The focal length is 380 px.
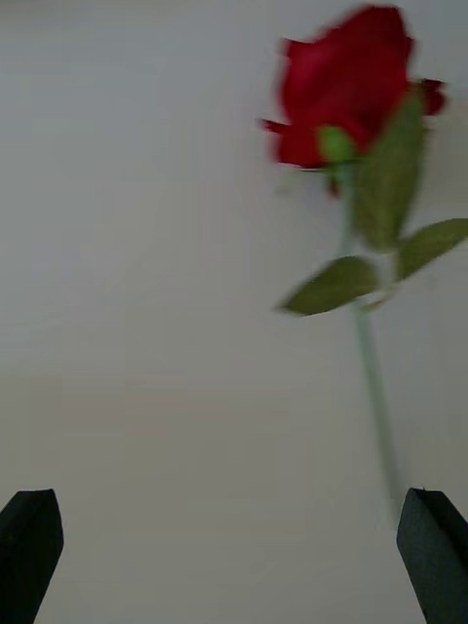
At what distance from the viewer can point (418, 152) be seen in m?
0.18

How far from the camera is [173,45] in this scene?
22.8 cm

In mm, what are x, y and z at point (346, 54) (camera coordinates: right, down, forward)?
(52, -117, 172)

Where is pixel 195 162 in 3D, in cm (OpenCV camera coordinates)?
(-2.3, -9.5, 24.0)

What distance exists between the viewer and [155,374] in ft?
0.85

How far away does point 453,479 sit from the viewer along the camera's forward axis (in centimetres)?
29.9

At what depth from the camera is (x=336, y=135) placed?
183mm

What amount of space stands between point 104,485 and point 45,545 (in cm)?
19.2

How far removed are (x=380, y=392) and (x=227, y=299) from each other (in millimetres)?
133

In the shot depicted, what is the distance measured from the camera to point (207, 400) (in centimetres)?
26.7

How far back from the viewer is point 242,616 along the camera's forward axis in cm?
30.1

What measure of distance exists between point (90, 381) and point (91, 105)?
17.4cm

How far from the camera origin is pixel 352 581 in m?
0.31

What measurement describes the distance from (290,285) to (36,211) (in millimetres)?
168

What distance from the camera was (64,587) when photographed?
0.28 m

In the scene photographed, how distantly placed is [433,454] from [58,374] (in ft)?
0.93

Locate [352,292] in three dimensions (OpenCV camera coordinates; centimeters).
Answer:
(6.3, -1.0, 19.9)

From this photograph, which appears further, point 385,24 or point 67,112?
point 67,112

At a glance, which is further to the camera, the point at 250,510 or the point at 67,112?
the point at 250,510

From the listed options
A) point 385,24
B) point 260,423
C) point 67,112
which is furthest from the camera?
point 260,423

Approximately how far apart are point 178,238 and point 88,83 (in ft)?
0.35

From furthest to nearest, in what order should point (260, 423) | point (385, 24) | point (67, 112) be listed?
1. point (260, 423)
2. point (67, 112)
3. point (385, 24)

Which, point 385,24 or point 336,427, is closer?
point 385,24
